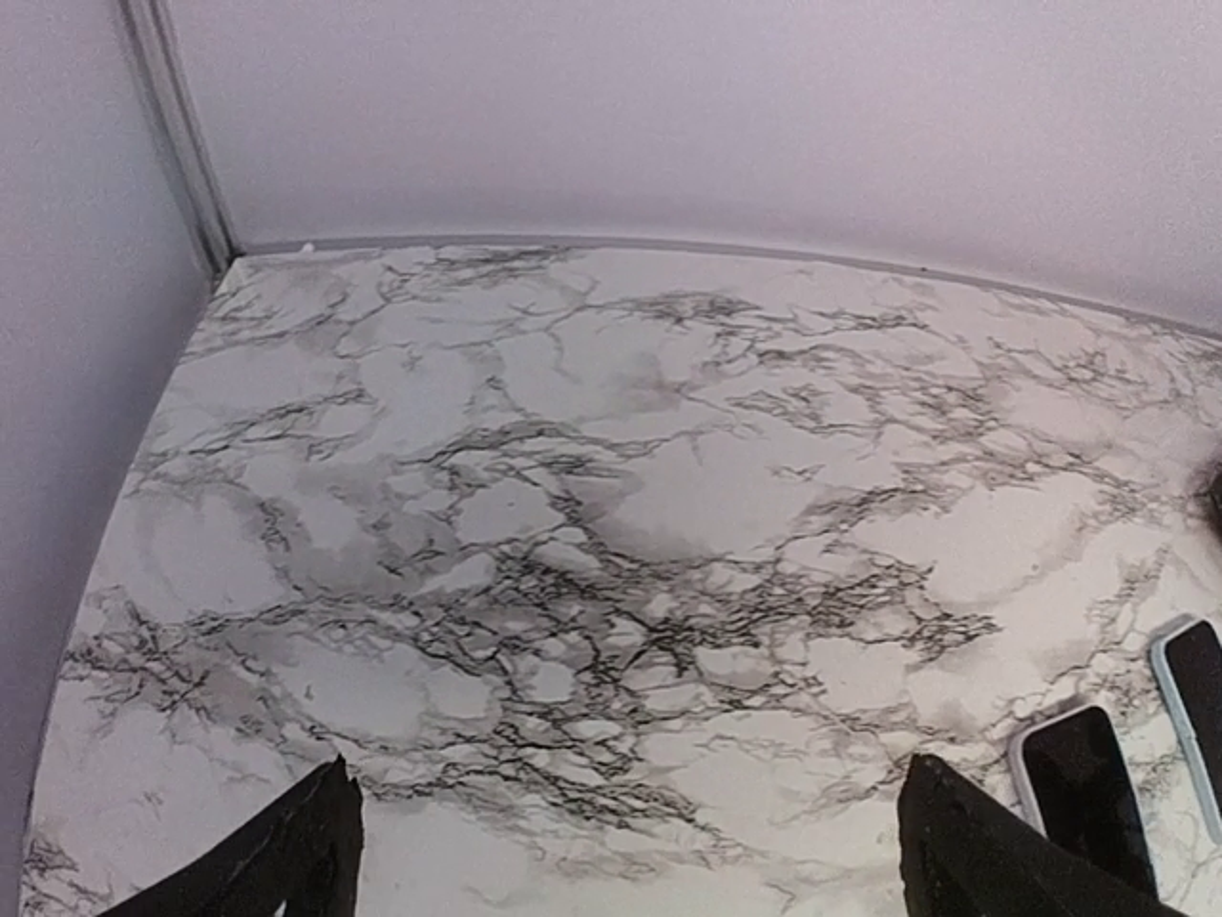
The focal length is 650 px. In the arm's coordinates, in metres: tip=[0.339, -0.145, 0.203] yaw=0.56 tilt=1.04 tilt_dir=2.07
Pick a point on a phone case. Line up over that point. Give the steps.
Phone case: at (1165, 677)
Spot straight below the gripper: (590, 843)
Gap right in the picture: about 0.359 m
Gap up in the picture: about 0.047 m
Picture right, in the arm's axes = (cos(yaw), sin(yaw)) = (cos(0.56), sin(0.56)) = (0.847, 0.531)
Picture up, in the arm's axes = (-sin(yaw), cos(yaw)) = (-0.531, 0.847)
Move = gap right * picture right + gap up * picture up = 0.359 * (0.847, 0.531) + 0.047 * (-0.531, 0.847) = (0.279, 0.230) m
Target = tip + move = (0.339, -0.145) + (0.279, 0.230) = (0.618, 0.085) m
Length of the move = sqrt(0.279^2 + 0.230^2) = 0.362 m
Lined up before the move (within 0.02 m)? 0.362 >= 0.02, so no
